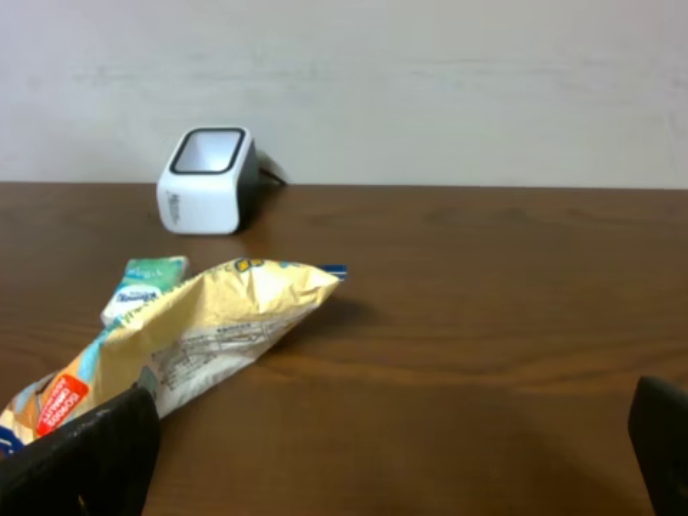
Are the gripper fingertips closer than 4.4 inches to the snack bag at [185, 338]? Answer yes or no.
no
